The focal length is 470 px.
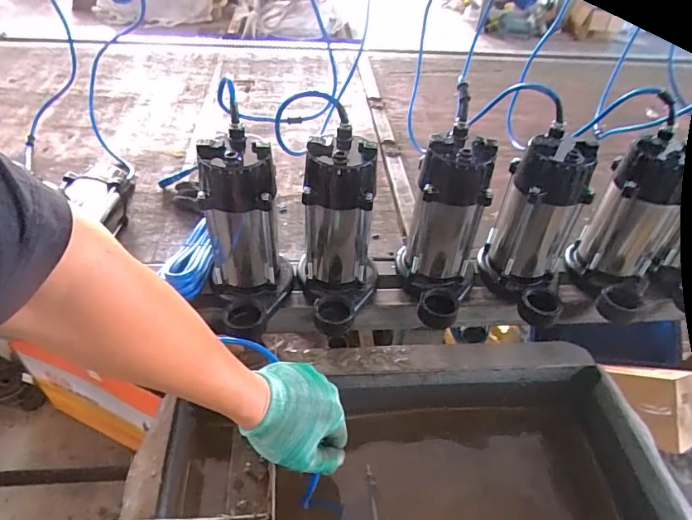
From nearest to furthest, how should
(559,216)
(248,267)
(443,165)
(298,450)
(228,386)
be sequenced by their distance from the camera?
1. (228,386)
2. (298,450)
3. (443,165)
4. (559,216)
5. (248,267)

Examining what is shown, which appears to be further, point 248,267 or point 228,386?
point 248,267

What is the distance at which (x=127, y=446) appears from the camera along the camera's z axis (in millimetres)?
1241

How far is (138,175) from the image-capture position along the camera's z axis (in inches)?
35.76

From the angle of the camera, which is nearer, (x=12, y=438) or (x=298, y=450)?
(x=298, y=450)

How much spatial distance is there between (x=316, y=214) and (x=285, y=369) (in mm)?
253

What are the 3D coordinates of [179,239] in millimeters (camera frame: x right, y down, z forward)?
(-275, -33, 769)

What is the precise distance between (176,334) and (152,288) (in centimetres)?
4.4

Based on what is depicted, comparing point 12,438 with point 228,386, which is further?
point 12,438

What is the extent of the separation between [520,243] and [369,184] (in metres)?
0.25

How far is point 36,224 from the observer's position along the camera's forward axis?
0.26 metres

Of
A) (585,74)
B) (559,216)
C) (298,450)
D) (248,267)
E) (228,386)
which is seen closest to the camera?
(228,386)

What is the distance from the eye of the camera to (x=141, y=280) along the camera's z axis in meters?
0.32

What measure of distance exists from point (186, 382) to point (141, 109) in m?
0.92

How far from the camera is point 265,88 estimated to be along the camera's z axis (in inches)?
46.45

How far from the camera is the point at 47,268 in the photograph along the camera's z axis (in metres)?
0.26

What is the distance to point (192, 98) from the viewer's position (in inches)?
45.27

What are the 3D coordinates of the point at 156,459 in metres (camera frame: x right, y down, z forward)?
(-0.204, 0.216, 0.504)

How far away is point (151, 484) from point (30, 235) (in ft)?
1.11

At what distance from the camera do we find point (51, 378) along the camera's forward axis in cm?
119.3

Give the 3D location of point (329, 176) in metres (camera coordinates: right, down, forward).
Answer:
(-0.020, -0.097, 0.544)

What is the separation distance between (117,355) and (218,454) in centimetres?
39.5

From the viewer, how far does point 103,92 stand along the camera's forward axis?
1.19 metres
